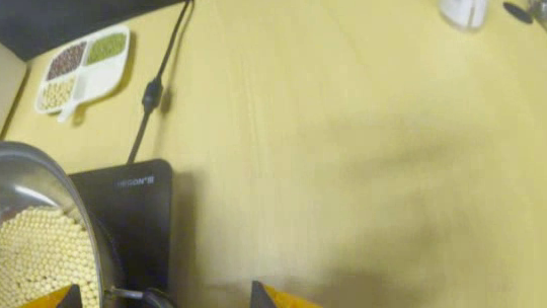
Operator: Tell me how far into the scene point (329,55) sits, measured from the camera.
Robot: Relative to the camera, point (329,55) sits at a depth of 36.3 cm.
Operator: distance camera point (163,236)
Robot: In camera coordinates, point (163,236) has a depth of 21.9 cm.
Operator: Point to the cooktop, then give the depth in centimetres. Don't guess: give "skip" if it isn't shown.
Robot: (141,195), 24.1 cm
